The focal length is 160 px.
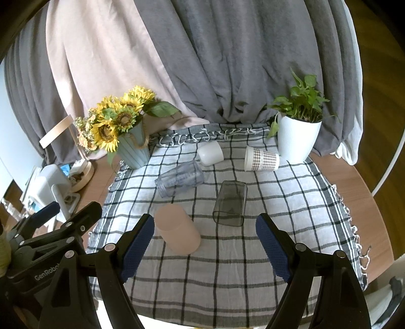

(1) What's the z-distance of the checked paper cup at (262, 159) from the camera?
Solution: ~15.8 inches.
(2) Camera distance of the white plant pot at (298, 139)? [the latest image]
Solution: ~14.7 inches.
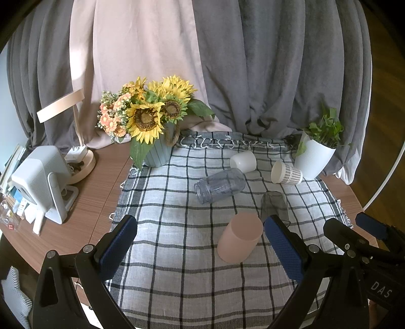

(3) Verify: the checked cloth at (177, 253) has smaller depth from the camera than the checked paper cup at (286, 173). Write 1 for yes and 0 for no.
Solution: 1
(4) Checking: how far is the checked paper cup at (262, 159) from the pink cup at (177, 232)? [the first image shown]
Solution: ~11.4 inches.
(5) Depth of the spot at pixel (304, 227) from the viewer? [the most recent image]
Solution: ~13.3 inches.
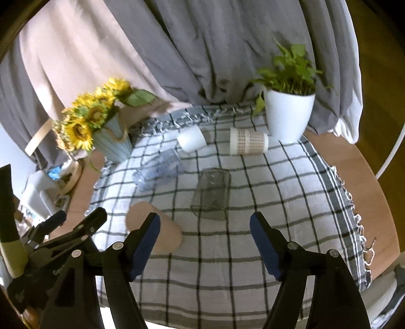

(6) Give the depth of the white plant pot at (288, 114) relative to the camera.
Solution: ~12.5 inches.
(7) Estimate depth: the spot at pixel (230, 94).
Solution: ~18.4 inches.
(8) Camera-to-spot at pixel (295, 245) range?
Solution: ~2.7 inches.
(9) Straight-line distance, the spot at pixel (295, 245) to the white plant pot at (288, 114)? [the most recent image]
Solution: ~13.5 inches.
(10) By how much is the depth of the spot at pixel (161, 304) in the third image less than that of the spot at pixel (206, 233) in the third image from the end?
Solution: 4.8 inches.
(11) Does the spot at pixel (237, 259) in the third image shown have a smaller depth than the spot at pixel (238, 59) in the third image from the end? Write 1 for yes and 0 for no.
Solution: 1
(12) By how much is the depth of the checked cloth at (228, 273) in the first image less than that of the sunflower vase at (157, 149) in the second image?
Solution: 7.1 inches.
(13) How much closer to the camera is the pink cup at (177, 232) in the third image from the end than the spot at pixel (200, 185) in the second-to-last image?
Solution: 4.8 inches.
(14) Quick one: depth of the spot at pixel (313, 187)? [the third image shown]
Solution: ~11.6 inches.
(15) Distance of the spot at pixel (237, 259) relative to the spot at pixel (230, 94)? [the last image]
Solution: ~18.6 inches.
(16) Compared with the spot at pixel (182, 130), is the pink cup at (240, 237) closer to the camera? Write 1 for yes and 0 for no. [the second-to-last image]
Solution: 1
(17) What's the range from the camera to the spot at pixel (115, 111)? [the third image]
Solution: ~15.5 inches.
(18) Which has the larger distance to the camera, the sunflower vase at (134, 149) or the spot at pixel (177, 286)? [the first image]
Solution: The sunflower vase at (134, 149).
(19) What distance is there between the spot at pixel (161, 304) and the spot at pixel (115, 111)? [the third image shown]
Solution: ~20.0 inches.
